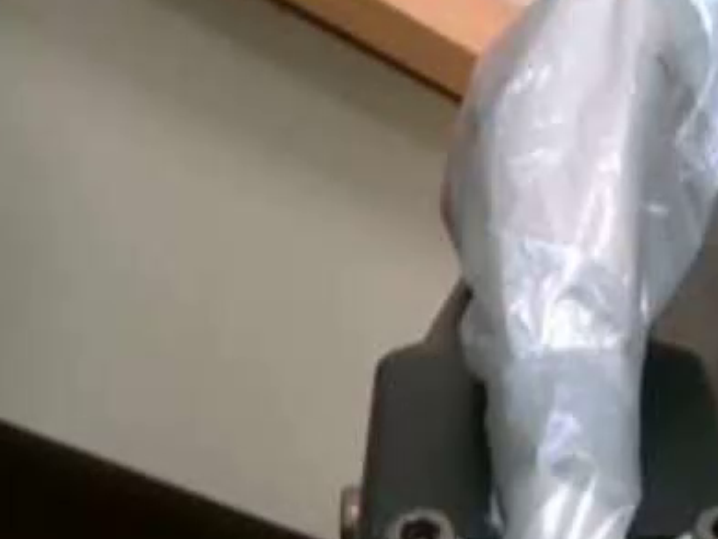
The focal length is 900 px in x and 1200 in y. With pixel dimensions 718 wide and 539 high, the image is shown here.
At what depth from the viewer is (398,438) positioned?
117mm

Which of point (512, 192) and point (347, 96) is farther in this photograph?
point (347, 96)

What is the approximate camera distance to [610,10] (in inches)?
4.66

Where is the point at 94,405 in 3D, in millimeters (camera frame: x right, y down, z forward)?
(-93, 37, 329)

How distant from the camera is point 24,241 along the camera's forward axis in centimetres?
30.9

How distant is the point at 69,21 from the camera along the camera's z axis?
28.9cm

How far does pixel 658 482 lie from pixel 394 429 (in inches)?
1.34

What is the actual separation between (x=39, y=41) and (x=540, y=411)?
0.755ft

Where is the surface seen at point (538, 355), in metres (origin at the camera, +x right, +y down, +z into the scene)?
(0.022, 0.008, 0.107)

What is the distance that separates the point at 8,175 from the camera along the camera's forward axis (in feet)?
0.992

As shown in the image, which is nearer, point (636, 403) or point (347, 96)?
point (636, 403)

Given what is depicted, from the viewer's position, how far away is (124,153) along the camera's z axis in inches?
11.89

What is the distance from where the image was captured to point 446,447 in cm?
11.5

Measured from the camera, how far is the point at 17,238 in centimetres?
30.9

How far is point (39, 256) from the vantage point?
31.1 cm

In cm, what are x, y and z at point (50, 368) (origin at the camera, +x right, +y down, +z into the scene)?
(-10.7, 2.6, 32.3)

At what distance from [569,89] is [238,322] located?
8.63 inches

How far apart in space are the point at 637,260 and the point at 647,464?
0.064 feet

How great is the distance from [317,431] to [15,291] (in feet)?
0.362
